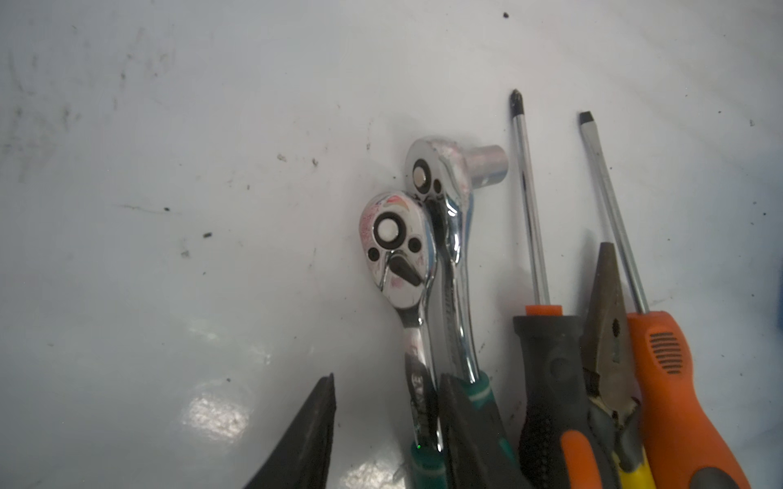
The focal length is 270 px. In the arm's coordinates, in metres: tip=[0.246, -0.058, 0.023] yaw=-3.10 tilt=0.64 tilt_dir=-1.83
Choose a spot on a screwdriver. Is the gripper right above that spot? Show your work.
Screwdriver: pixel (689, 454)
Spot straight below the gripper: (376, 378)
Gap right in the picture ≈ 0.126 m
Gap up in the picture ≈ -0.030 m
Picture right, in the arm's axes = (cos(yaw), sin(yaw)) = (cos(-3.10), sin(-3.10)) = (-0.999, -0.042)
Picture up, in the arm's axes = (-sin(yaw), cos(yaw)) = (0.042, -0.999)
Move = gap right × picture right + gap up × picture up = 0.126 × (-0.999, -0.042) + (-0.030) × (0.042, -0.999) = (-0.127, 0.025) m
New position = tip + move = (0.246, -0.058) + (-0.127, 0.025) = (0.119, -0.033) m
Distance to move = √((-0.127)² + 0.025²) = 0.129 m
Lined up (within 0.02 m)? 0.129 ≥ 0.02, so no
